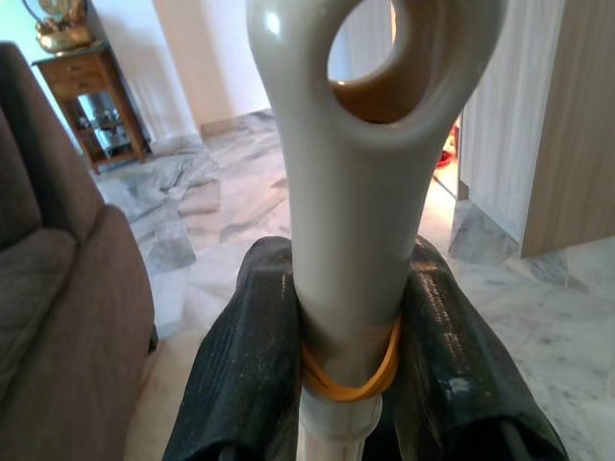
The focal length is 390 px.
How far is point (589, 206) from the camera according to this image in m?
1.133

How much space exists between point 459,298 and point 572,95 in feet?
3.527

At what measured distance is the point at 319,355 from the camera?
0.074 m

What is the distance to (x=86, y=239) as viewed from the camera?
2.735ft

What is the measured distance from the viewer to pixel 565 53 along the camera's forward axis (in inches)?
33.85

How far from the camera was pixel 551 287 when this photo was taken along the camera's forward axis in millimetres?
1085

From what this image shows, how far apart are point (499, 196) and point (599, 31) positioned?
513 millimetres

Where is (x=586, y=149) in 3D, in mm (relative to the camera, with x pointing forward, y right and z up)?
(1015, 710, 204)

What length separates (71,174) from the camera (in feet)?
2.779

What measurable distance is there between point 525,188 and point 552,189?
2.57 inches

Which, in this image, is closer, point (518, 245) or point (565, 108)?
point (565, 108)

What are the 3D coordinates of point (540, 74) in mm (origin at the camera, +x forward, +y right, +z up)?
(926, 539, 364)

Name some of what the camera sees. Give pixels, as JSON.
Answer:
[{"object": "yellow rubber band", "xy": [350, 392]}, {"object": "cream broom handle", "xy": [360, 193]}]

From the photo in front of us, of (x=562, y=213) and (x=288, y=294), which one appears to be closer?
(x=288, y=294)

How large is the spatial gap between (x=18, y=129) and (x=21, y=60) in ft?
0.511

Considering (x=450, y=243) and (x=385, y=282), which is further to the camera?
(x=450, y=243)

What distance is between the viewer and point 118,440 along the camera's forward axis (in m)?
0.788

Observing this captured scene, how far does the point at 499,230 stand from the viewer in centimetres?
131.8
